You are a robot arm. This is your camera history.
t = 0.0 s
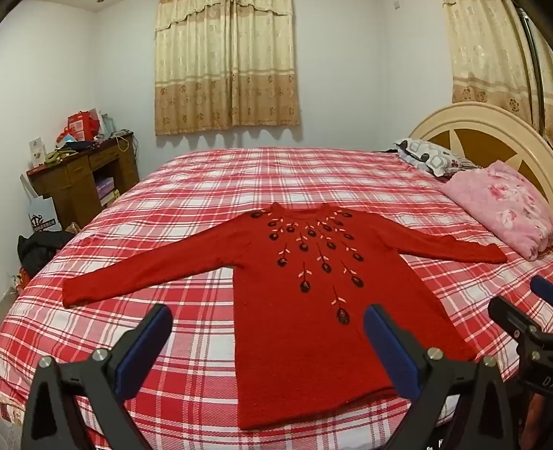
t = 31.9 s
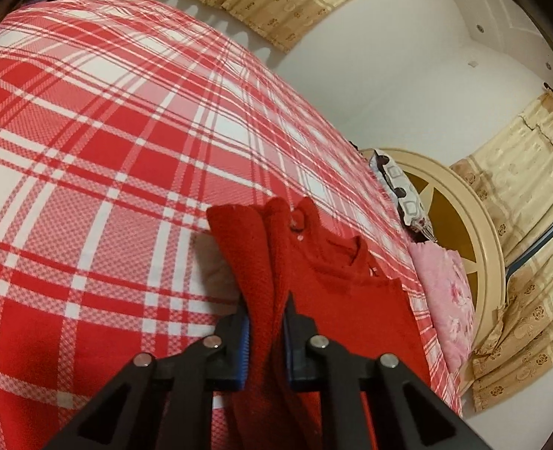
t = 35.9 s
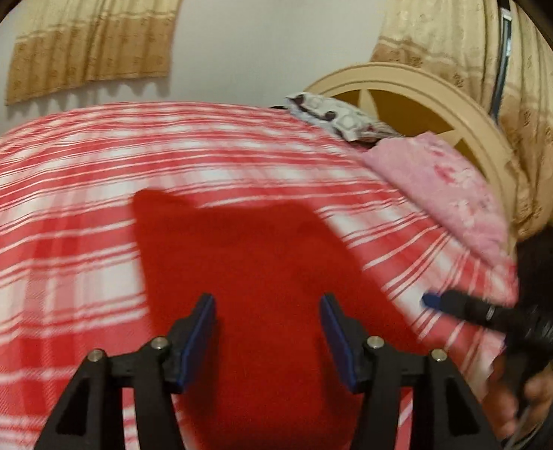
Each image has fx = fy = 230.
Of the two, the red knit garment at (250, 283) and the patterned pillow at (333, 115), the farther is the patterned pillow.
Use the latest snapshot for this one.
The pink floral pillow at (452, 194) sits 53.4 cm from the camera.
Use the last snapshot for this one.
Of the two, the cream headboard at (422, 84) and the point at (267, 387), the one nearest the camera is the point at (267, 387).
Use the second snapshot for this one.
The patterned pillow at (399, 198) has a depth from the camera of 109.0 cm.
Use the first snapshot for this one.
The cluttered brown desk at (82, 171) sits 131.4 cm from the camera.
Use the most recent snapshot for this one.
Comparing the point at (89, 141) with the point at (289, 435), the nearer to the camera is the point at (289, 435).
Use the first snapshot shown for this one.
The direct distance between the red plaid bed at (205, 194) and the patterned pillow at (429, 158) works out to 122.7 cm.
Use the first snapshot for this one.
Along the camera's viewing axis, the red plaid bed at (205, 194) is 76.4 cm out.
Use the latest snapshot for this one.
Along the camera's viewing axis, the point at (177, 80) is 150.8 cm out.
